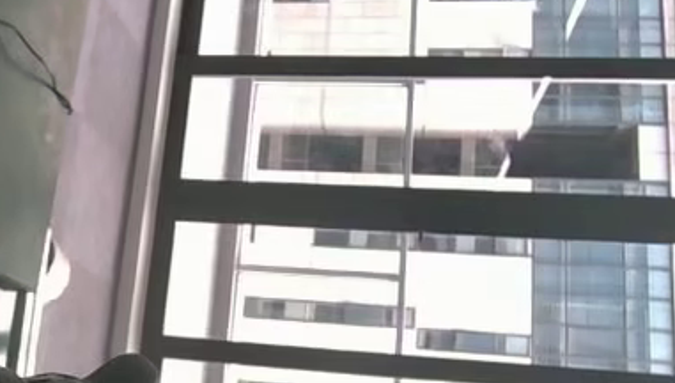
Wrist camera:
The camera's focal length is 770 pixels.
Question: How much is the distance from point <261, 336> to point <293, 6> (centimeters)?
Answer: 140cm

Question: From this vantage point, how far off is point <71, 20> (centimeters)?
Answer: 77cm

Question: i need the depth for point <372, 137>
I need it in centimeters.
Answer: 312cm

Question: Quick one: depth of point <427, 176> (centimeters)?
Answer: 305cm

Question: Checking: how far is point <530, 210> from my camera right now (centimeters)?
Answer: 297cm

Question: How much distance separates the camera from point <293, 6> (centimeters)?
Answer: 330cm

